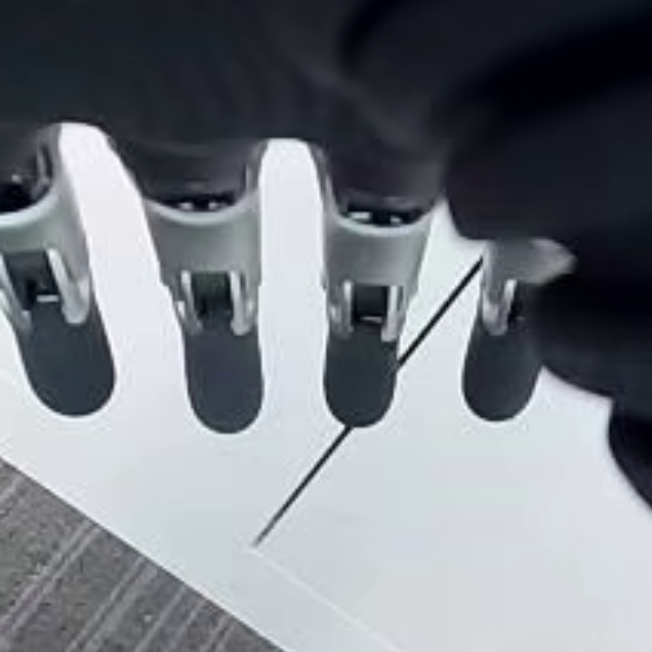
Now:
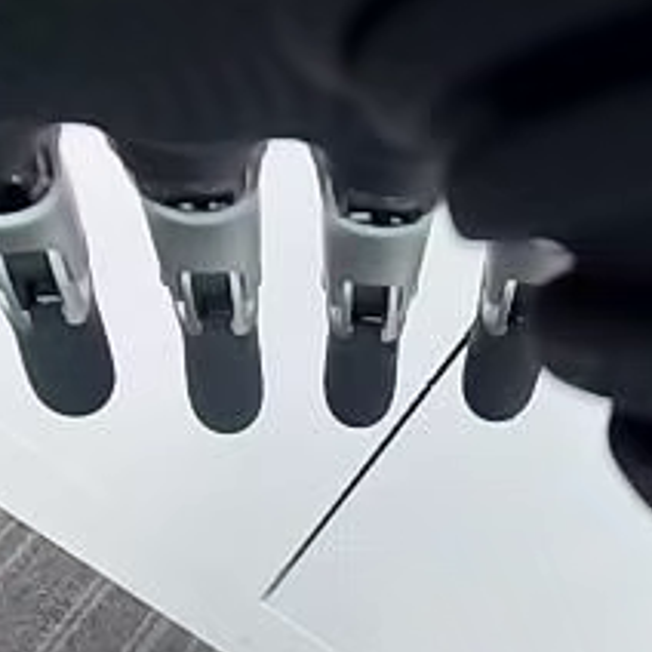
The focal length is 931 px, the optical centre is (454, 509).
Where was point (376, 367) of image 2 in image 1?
on the gripper
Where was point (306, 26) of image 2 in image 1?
on the gripper
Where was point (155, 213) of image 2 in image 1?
on the gripper
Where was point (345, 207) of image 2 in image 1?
on the gripper
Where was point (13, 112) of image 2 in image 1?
on the gripper
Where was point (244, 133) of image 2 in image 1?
on the gripper
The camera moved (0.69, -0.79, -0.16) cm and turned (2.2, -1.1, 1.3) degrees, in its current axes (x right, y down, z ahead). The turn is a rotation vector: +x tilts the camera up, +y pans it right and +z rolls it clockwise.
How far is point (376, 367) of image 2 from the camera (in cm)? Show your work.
Same point in image 1: it moves with the camera, so can't triangulate
Depth by eye ~ 17.8 cm
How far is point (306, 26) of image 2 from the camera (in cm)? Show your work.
Same point in image 1: it moves with the camera, so can't triangulate
Depth by eye ~ 6.9 cm
